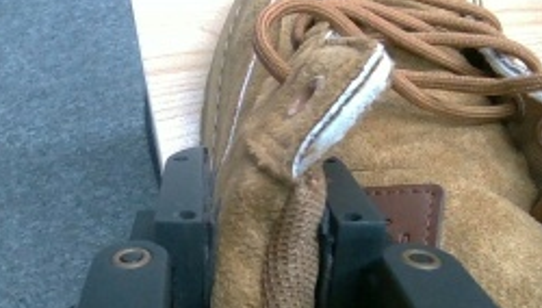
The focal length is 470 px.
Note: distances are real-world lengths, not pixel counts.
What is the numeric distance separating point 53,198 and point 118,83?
253 mm

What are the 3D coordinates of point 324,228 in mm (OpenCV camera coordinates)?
(9, 13, 85)

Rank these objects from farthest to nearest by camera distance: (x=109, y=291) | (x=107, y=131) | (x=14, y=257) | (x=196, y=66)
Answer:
1. (x=107, y=131)
2. (x=14, y=257)
3. (x=196, y=66)
4. (x=109, y=291)

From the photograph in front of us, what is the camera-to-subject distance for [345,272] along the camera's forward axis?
82 mm

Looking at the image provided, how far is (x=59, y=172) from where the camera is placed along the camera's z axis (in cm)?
81.6

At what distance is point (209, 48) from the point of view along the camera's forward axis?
0.240m

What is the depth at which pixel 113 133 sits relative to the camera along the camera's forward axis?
2.830ft

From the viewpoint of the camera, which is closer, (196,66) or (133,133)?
(196,66)

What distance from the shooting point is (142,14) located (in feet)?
0.788

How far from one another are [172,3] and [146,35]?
0.078 feet

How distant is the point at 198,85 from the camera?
0.232 meters

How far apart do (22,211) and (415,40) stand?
2.587 ft

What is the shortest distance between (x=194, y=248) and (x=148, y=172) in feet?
2.619

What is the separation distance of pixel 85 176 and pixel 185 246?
0.809 metres

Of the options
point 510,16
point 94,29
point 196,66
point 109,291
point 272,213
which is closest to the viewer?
point 109,291

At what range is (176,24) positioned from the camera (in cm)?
24.2

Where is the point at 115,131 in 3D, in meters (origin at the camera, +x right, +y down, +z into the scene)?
(-0.292, -0.043, 0.865)

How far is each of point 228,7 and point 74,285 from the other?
0.666 metres

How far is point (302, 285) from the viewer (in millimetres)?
82

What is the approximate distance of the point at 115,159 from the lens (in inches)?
33.33

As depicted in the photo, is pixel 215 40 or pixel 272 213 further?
pixel 215 40

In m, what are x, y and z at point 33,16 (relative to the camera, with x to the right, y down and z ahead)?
(-0.470, -0.273, 0.908)
